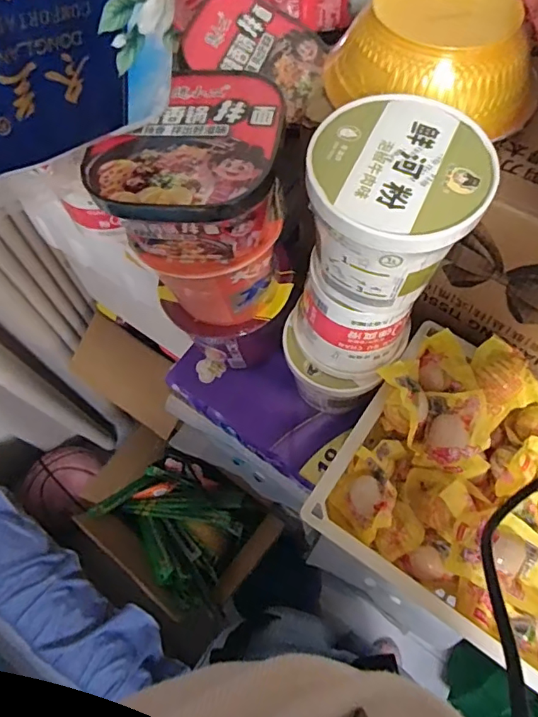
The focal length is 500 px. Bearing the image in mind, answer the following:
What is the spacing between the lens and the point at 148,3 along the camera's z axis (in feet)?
1.085

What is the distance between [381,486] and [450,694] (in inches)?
45.54

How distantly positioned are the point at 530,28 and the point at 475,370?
0.956ft

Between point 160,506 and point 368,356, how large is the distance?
29.59 inches

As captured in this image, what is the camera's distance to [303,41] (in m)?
0.533

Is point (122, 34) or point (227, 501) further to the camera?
point (227, 501)

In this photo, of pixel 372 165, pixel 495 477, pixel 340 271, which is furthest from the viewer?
pixel 495 477

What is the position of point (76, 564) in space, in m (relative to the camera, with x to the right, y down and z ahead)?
(-0.394, 0.421, 1.031)

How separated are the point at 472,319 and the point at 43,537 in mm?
973

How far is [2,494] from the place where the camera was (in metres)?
1.080

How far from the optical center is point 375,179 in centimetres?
30.9

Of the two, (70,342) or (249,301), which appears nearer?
(249,301)

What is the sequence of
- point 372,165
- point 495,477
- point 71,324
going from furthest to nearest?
1. point 71,324
2. point 495,477
3. point 372,165

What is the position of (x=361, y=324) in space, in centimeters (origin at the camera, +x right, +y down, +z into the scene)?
(7.6, -2.8, 41.2)

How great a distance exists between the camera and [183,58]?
1.557 ft

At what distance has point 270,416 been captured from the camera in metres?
0.600

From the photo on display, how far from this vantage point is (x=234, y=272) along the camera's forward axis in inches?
16.99

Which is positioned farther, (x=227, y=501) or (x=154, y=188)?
(x=227, y=501)

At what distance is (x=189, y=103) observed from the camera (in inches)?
16.14

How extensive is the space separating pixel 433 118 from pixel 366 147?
0.166 ft

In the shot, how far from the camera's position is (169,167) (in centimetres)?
37.6

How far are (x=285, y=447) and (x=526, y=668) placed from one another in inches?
11.84

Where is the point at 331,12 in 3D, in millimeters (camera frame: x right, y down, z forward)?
(73, -401, 584)
